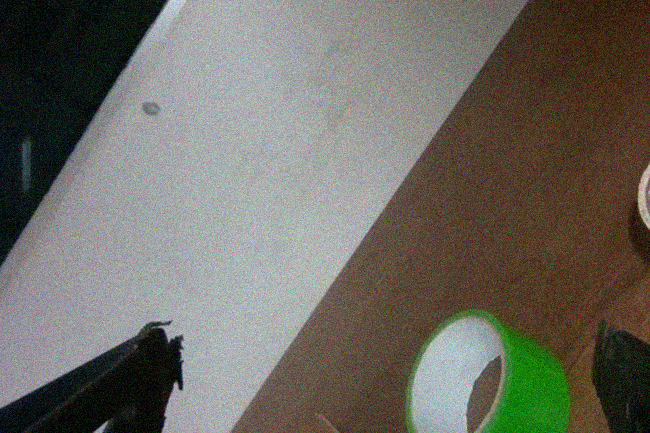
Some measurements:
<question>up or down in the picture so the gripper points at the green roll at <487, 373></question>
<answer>down</answer>
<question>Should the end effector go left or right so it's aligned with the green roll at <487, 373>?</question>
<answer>right</answer>
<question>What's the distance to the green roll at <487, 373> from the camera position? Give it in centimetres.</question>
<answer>30.6 centimetres</answer>
